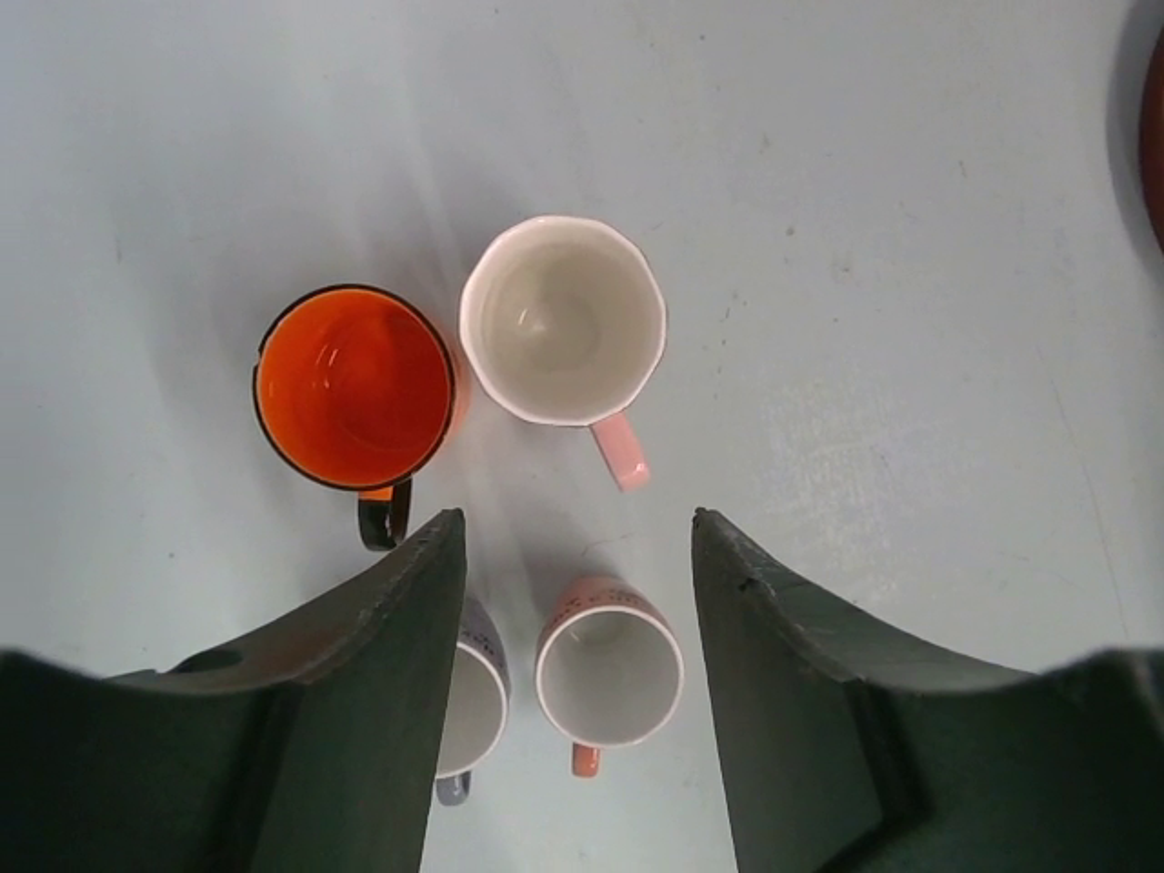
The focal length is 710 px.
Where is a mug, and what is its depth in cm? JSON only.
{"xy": [564, 310], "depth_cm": 38.4}
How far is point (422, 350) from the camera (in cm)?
38.2
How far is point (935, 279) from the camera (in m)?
0.400
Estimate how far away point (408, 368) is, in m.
0.384
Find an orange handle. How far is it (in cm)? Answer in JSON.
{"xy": [584, 768], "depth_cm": 34.5}
